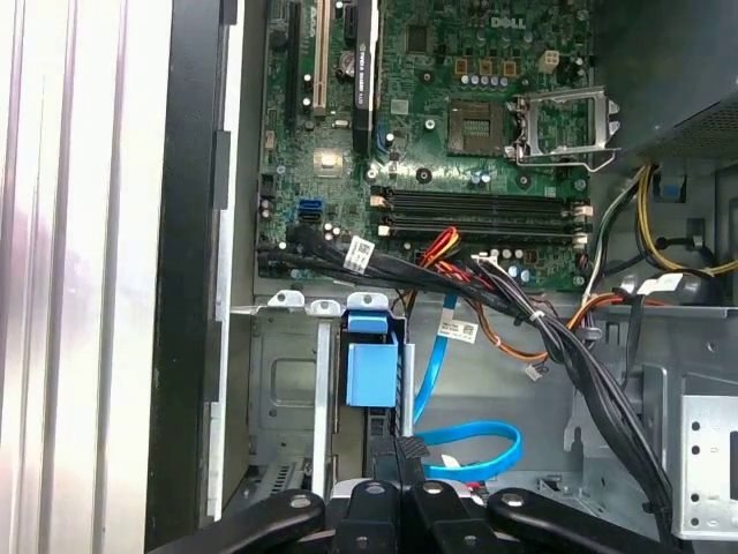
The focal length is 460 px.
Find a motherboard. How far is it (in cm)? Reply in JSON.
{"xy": [400, 100], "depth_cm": 34.5}
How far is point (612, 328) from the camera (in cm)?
30.6
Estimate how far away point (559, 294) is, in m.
0.347
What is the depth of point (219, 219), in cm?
18.4
